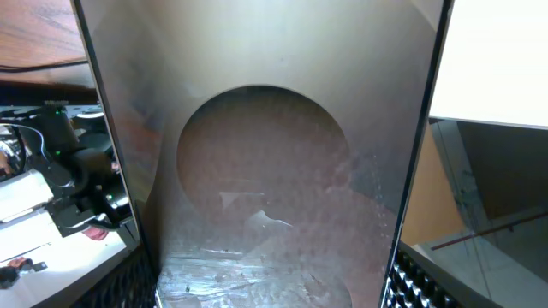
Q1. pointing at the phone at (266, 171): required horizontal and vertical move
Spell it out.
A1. Zero centimetres left, four centimetres up

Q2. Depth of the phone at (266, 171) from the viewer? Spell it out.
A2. Seven centimetres

